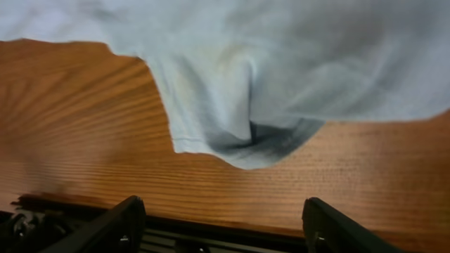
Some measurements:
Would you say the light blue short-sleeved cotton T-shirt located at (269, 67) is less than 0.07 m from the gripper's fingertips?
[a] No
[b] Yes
a

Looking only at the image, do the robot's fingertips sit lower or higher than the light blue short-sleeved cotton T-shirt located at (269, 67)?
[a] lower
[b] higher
a

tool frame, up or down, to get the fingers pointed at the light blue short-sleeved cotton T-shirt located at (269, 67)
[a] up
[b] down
a

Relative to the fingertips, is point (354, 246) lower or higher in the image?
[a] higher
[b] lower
b

